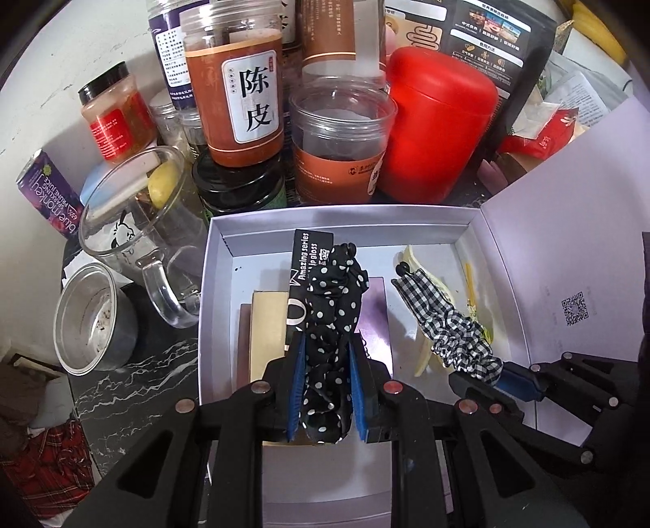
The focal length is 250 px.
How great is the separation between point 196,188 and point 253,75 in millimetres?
85

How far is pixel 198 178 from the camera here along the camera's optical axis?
0.157 metres

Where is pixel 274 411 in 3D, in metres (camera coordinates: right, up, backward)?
(-0.016, -0.044, -0.071)

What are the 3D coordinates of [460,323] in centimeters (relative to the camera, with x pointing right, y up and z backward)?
(8.2, -2.9, -13.2)

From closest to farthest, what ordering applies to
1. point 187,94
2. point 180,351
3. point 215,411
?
1. point 215,411
2. point 187,94
3. point 180,351

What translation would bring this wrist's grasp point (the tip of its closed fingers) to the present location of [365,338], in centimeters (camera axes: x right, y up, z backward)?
(2.9, -1.1, -4.1)

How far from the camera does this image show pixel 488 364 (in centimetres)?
11.8

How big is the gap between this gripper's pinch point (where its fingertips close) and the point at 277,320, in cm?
3.7

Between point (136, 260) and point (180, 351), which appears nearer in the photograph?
point (136, 260)

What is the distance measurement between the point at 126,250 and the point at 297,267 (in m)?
0.096

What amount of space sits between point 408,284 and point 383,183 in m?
0.133

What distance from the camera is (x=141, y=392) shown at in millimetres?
158

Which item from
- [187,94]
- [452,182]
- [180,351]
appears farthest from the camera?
[452,182]

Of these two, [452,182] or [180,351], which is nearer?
[180,351]

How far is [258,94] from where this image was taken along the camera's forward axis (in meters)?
0.112

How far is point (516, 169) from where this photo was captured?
0.217 meters

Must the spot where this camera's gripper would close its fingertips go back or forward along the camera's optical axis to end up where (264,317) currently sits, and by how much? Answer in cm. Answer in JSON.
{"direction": "forward", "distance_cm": 2.2}

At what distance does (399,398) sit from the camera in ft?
0.236

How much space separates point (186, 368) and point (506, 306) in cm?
26.2

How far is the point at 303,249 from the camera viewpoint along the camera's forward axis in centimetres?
14.3

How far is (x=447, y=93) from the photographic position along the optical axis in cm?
12.9

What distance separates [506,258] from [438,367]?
0.342 feet

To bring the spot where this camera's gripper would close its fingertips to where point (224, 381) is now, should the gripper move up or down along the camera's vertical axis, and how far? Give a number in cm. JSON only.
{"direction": "down", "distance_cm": 3.8}

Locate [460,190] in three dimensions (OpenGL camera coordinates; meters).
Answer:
(0.173, 0.107, -0.270)

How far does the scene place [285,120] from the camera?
154 mm

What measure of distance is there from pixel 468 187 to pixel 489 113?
0.147 m

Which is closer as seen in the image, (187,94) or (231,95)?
(231,95)
